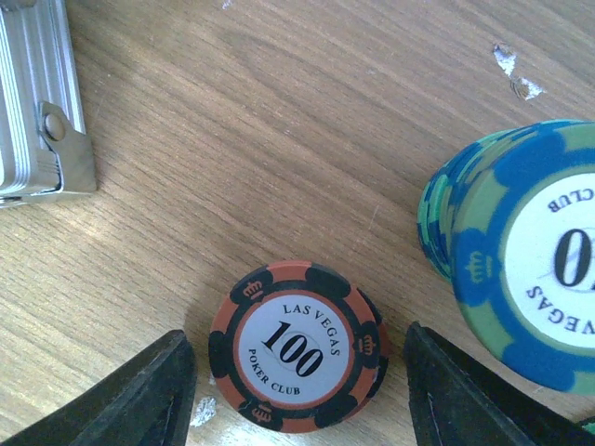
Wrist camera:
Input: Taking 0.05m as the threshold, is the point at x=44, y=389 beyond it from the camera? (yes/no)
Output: yes
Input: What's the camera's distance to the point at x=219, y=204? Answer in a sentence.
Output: The point at x=219, y=204 lies at roughly 0.097m from the camera.
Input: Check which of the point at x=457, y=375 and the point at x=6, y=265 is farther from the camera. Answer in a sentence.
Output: In this photo, of the point at x=457, y=375 and the point at x=6, y=265, the more distant one is the point at x=6, y=265.
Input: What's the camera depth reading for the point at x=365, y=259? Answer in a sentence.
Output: The point at x=365, y=259 appears at a camera distance of 0.097m.
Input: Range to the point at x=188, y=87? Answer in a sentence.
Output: The point at x=188, y=87 appears at a camera distance of 0.097m.
